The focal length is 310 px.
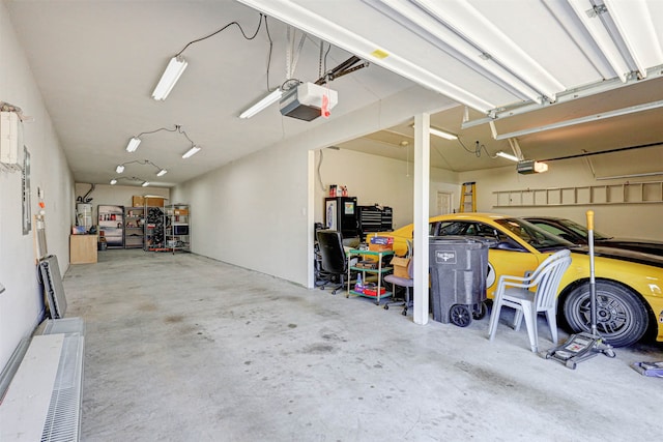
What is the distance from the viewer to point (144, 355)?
282 centimetres

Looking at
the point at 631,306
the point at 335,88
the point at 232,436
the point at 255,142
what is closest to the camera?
the point at 232,436

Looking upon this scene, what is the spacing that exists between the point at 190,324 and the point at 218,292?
167 cm

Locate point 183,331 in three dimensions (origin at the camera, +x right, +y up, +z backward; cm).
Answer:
(-162, -122, -343)

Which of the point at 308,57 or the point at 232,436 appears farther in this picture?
the point at 308,57

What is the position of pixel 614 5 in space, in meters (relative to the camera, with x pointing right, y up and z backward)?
(1.46, 1.11, -1.61)

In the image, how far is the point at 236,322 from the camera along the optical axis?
12.2ft

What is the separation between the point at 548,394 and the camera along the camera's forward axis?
2.17m

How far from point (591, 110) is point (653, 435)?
4368 mm

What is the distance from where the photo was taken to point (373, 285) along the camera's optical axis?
15.6 ft

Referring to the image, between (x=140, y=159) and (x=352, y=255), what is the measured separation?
663 centimetres

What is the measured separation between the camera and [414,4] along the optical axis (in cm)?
163

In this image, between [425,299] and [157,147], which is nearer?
[425,299]

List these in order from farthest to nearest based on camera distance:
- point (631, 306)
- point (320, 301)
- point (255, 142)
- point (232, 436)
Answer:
point (255, 142)
point (320, 301)
point (631, 306)
point (232, 436)

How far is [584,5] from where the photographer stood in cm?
162

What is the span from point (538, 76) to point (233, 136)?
5101mm

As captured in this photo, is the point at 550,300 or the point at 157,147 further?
the point at 157,147

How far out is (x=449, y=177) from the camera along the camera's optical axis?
32.2ft

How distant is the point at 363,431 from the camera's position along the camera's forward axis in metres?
1.80

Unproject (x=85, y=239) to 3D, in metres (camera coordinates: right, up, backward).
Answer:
(-7.21, -0.55, -9.15)

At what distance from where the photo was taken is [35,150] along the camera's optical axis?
12.0ft

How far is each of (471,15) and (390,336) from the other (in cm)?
280

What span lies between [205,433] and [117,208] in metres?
14.6
